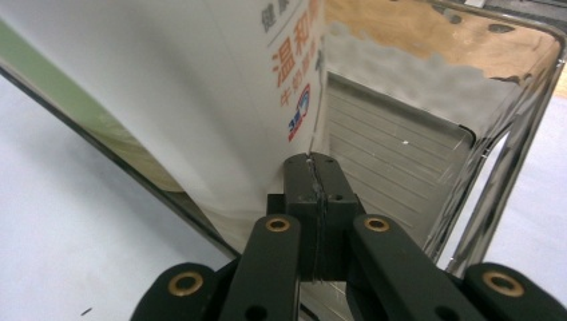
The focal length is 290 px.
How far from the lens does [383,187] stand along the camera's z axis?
176 mm

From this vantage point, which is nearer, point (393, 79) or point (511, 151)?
point (511, 151)

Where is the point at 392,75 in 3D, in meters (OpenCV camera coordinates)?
(0.073, -0.056, 0.193)

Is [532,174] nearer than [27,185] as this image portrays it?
Yes

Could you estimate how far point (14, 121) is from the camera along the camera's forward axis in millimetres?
246

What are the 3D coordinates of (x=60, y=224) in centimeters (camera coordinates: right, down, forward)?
(-14.7, 4.2, 19.1)

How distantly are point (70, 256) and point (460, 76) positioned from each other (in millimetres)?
258

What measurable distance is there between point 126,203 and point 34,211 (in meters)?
0.068

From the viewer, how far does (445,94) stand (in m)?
0.178

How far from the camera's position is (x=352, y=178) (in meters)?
0.181

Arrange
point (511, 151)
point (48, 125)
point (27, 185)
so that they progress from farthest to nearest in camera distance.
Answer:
point (48, 125), point (27, 185), point (511, 151)

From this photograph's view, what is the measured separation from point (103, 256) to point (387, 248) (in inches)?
7.06

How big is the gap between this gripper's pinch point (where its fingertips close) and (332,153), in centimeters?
8.3

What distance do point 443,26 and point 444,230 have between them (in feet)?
0.358

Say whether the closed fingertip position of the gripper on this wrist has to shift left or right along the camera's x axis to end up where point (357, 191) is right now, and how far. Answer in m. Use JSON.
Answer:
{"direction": "right", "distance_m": 0.037}

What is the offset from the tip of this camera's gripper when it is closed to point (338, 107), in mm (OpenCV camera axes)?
(31, -44, 97)

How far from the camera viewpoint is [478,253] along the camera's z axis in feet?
0.263

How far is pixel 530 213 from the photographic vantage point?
0.159m

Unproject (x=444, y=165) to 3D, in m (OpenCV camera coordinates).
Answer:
(0.100, 0.003, 0.179)

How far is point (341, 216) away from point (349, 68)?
0.161 m

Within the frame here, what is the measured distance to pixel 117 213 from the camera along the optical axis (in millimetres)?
190

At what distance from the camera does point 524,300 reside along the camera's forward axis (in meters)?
0.051

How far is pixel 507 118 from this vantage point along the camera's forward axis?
0.140 m

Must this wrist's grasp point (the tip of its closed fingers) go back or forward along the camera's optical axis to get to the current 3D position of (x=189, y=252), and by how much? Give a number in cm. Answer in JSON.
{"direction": "forward", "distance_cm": 5.9}

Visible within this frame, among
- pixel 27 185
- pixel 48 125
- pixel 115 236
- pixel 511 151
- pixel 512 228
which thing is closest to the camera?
pixel 511 151

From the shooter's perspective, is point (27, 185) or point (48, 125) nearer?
point (27, 185)

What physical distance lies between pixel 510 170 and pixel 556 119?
0.447 ft
